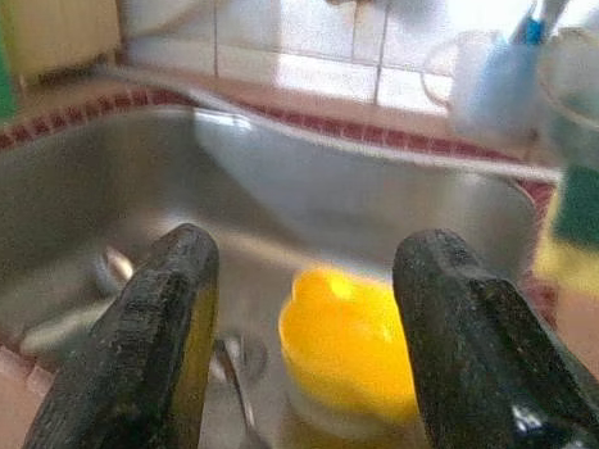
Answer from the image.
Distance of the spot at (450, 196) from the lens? 16.0 in.
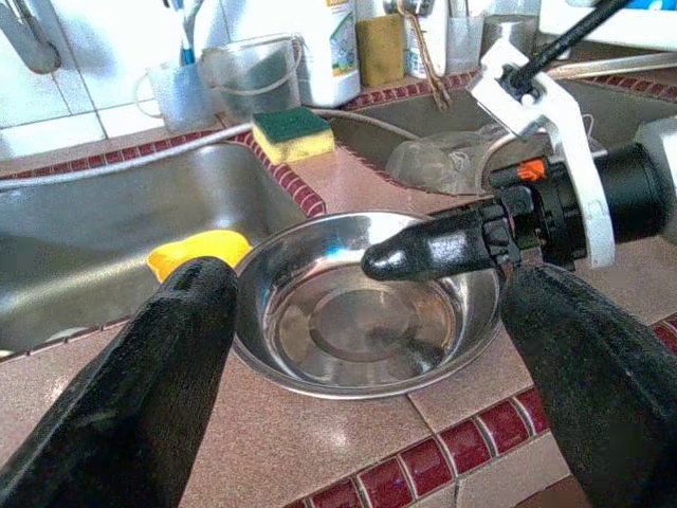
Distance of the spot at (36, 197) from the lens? 19.0 in.
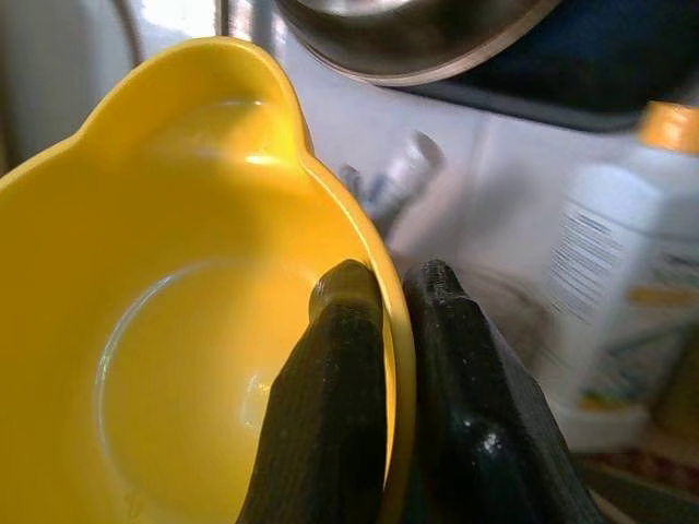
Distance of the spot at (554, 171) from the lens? 13.0 in.
